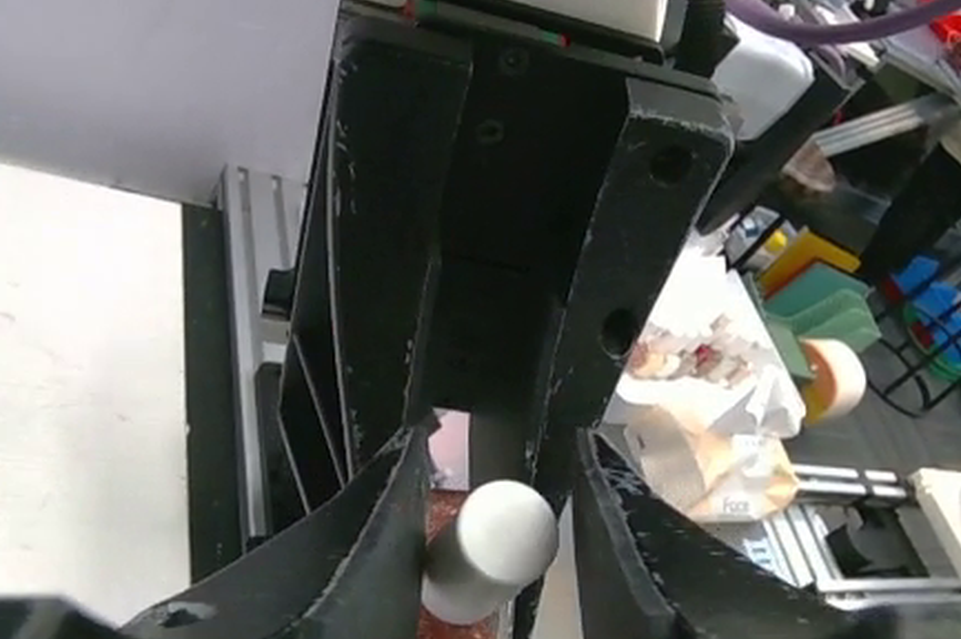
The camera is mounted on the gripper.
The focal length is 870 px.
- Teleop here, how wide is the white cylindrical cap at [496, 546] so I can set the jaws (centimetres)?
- 1.4 centimetres
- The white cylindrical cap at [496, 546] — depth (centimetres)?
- 13.0 centimetres
